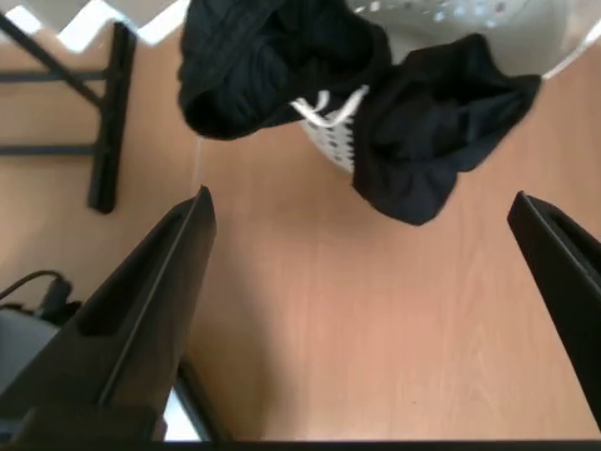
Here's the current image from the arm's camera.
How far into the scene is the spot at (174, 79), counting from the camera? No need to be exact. 0.87 metres
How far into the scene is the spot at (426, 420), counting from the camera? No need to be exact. 0.67 metres
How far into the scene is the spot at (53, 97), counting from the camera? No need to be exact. 0.89 metres
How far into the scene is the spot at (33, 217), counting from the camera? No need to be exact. 0.84 metres
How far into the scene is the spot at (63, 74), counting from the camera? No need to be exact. 0.71 metres
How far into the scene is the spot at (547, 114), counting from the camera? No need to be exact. 0.75 metres
